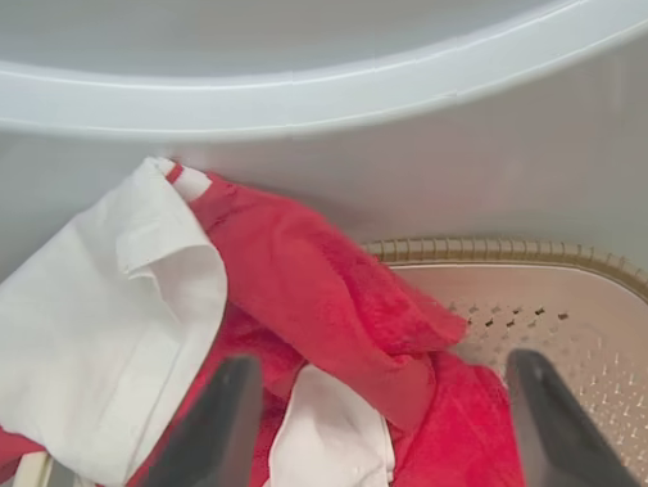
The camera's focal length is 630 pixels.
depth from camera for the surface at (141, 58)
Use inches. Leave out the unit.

8.4

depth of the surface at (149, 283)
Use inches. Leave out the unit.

8.5

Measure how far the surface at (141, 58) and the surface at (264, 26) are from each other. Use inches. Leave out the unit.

1.6

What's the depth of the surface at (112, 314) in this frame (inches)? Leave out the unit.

8.8

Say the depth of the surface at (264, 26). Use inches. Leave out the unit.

8.4

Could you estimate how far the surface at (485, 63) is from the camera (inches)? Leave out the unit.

8.4

